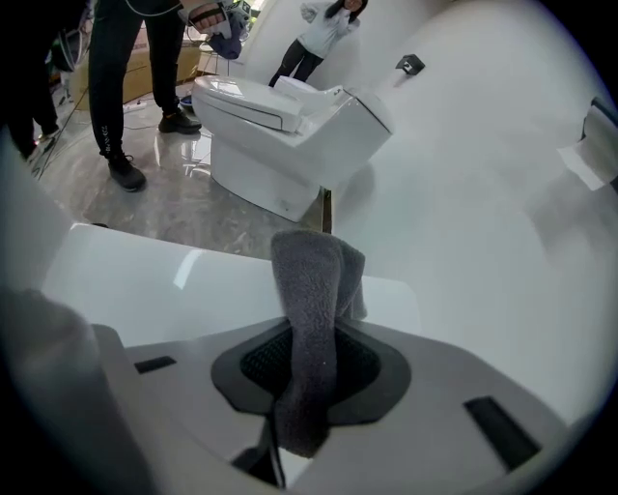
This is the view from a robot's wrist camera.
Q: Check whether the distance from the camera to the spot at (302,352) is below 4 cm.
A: no
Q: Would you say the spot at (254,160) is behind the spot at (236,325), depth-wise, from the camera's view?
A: yes
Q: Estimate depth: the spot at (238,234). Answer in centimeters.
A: Somewhere near 61.6 cm.
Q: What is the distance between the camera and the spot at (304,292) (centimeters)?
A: Depth: 9.2 cm.
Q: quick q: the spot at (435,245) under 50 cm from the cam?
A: yes
